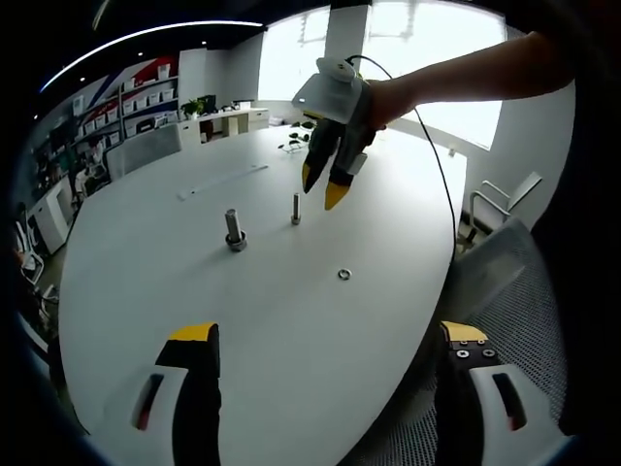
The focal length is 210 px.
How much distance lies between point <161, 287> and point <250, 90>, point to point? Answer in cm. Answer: Roughly 458.9 cm.
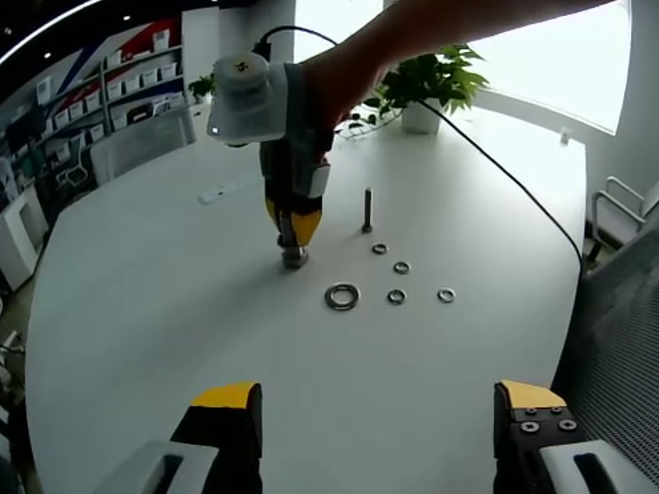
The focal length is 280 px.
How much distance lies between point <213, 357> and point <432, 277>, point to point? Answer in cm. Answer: Roughly 24.6 cm.
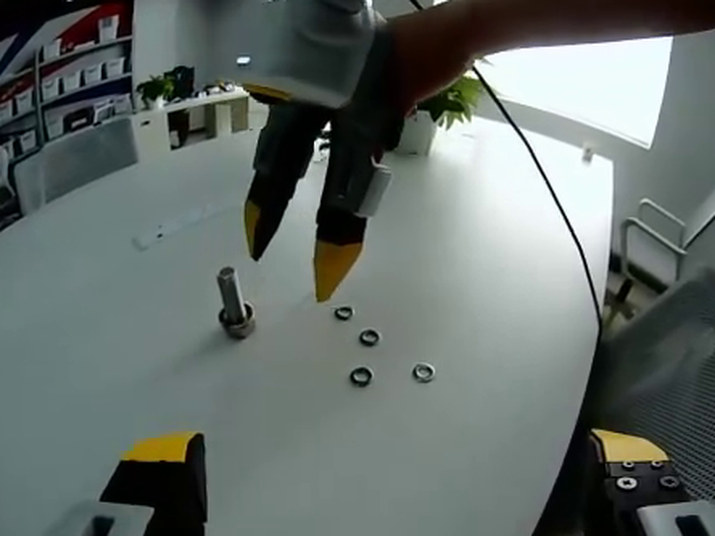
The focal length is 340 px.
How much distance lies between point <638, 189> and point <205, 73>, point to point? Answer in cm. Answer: Roughly 521.2 cm.
